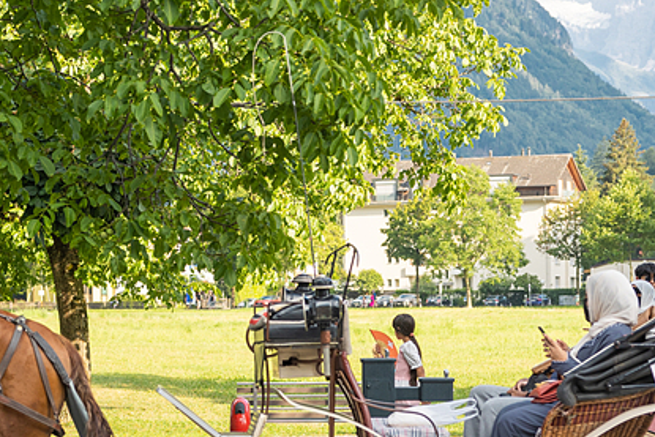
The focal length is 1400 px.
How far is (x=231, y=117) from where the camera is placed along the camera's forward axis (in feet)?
36.9

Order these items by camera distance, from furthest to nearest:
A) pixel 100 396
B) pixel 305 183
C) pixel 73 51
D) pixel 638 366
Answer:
pixel 100 396 > pixel 73 51 > pixel 305 183 > pixel 638 366

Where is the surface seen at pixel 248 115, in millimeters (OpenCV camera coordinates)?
(-755, -979, 13349)

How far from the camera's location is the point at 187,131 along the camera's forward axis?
12.2 m

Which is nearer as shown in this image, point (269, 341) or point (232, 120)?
point (269, 341)

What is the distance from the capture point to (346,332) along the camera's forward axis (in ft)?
28.0

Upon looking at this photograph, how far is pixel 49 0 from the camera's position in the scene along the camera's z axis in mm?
11910

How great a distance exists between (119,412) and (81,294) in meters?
2.21

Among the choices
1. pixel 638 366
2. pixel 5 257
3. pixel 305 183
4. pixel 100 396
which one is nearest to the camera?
pixel 638 366

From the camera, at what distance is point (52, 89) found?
11773 mm

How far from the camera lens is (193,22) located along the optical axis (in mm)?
11435

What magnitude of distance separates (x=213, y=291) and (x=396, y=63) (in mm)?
5722

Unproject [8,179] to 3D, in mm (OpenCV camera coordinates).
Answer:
(-2529, -313, 10966)

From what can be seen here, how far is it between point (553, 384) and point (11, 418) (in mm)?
3282

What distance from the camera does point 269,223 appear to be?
12644mm

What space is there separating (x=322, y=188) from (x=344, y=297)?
12.7m

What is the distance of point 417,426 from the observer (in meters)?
8.58

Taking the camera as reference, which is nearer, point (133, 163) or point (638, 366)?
point (638, 366)

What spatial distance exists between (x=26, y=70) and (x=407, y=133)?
10750mm

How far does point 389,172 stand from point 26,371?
14.4 m

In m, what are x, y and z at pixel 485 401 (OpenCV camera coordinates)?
(0.97, 1.13, 8.72)

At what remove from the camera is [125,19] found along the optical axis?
11254 millimetres

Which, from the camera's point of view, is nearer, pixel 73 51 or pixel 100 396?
pixel 73 51
